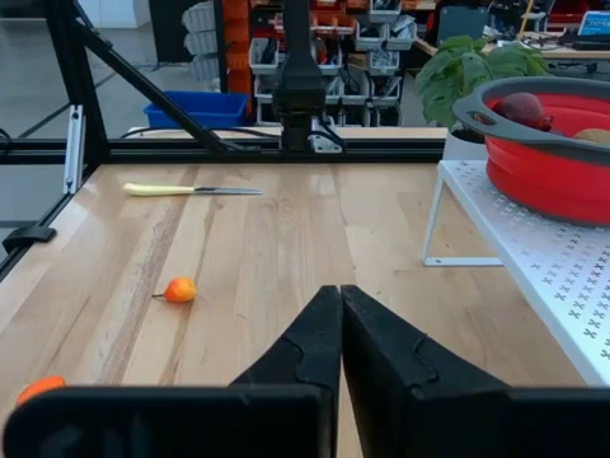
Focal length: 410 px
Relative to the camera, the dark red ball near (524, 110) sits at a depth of 37 cm.
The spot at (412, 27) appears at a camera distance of 214 cm.
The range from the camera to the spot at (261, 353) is 40 cm.
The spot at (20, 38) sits 493 cm from the camera.
